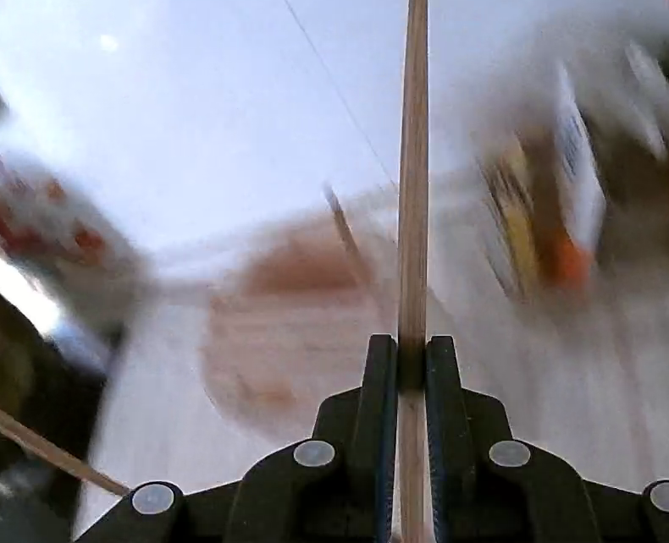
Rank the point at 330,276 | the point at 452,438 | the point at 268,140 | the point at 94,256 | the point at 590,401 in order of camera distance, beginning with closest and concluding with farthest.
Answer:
the point at 452,438 → the point at 330,276 → the point at 590,401 → the point at 268,140 → the point at 94,256

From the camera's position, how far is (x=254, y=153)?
1.677 ft

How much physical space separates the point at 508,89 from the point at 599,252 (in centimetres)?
15.1

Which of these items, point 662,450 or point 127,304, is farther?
point 127,304

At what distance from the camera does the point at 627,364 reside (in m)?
0.36

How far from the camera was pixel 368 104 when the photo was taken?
0.45 m

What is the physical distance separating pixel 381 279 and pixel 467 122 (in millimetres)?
198

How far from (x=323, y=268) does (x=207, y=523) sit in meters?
0.24

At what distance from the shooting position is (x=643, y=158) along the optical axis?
1.045 feet

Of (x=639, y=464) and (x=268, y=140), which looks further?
(x=268, y=140)

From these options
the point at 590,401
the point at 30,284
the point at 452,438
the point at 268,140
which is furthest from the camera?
the point at 30,284

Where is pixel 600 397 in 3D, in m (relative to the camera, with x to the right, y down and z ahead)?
(0.201, 0.102, 0.358)

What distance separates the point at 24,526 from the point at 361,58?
72.2cm

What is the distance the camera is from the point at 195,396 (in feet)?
1.84

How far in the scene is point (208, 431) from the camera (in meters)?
0.53

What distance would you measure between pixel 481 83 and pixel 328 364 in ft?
0.92

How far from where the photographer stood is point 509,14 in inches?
13.82

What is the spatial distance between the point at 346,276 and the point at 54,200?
1.631 ft

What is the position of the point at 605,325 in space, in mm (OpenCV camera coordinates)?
(220, 49, 388)

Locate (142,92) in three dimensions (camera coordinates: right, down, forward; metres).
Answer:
(-0.190, -0.166, 0.459)

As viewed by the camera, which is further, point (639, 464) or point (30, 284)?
point (30, 284)

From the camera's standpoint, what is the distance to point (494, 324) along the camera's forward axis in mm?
441

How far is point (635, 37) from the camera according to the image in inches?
13.42
